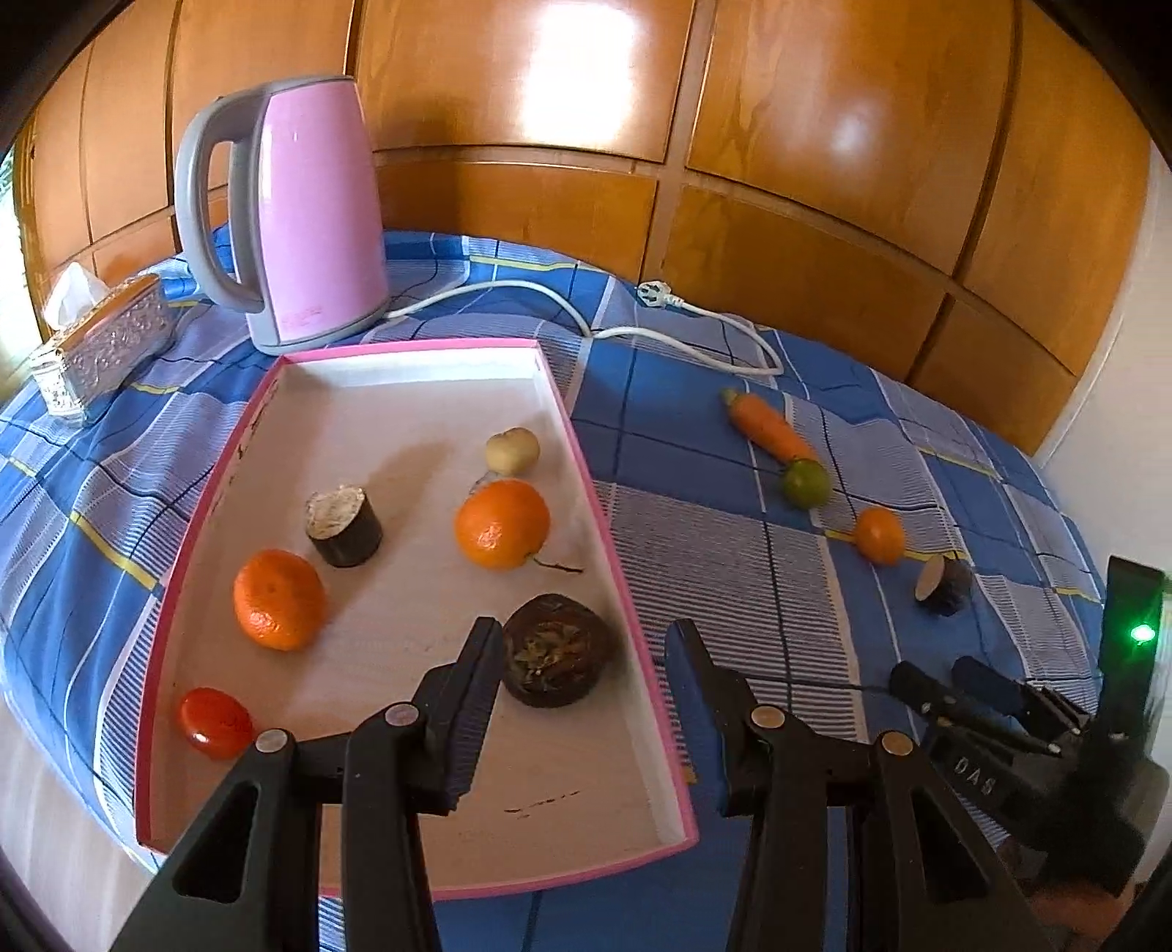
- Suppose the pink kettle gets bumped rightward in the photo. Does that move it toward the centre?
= yes
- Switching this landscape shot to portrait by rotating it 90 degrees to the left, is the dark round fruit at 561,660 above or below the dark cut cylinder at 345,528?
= above
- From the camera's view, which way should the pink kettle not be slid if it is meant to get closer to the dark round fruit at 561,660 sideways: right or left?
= left
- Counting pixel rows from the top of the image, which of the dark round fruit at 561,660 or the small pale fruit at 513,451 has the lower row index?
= the small pale fruit
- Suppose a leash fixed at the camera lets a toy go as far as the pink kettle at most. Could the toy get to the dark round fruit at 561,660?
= yes
